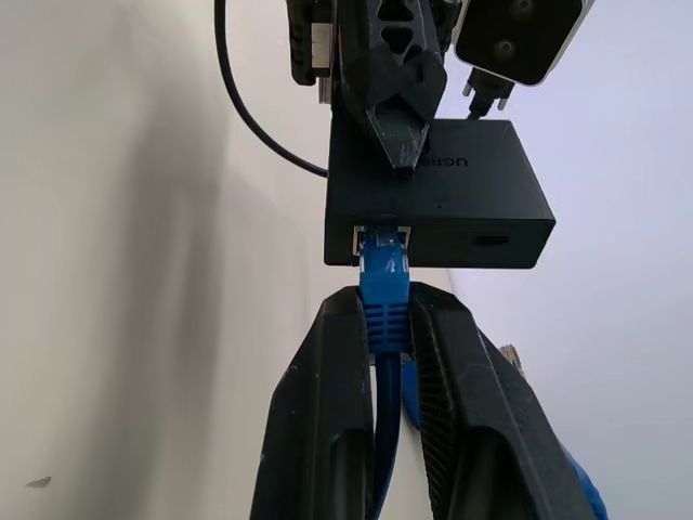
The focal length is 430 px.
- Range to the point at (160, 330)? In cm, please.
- 20.1 centimeters
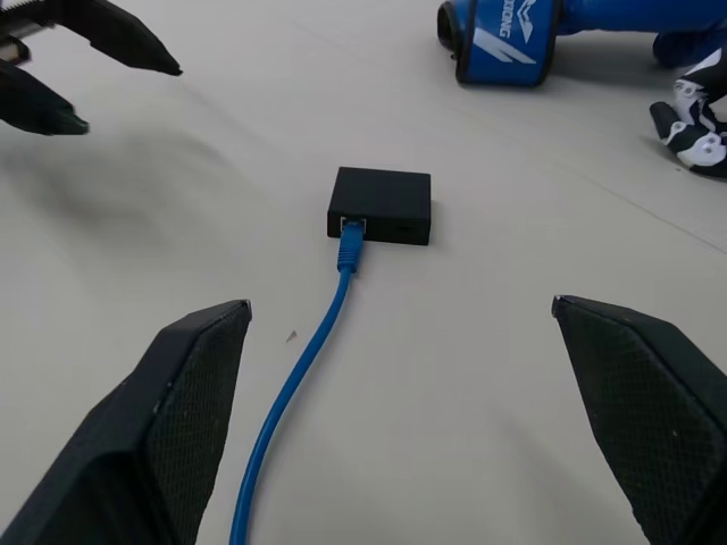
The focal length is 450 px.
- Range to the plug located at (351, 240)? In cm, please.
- 23.9 centimeters
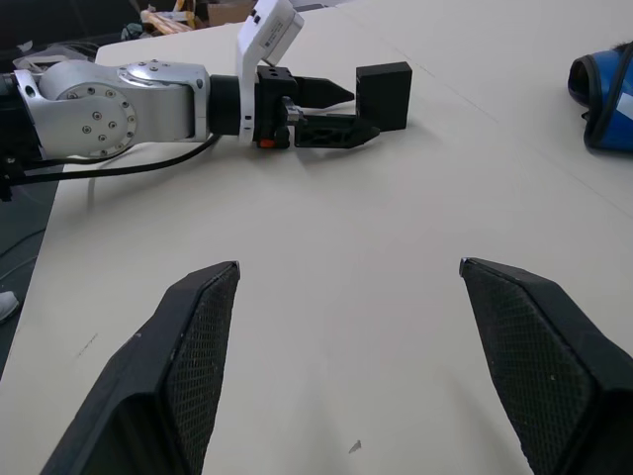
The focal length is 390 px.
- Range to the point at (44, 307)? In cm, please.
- 24.6 centimeters
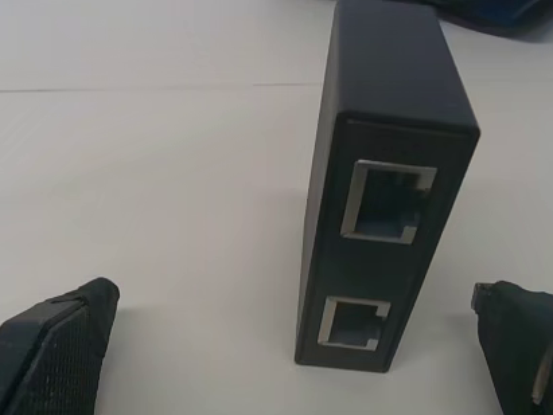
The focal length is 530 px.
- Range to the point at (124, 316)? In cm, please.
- 10.8 centimeters
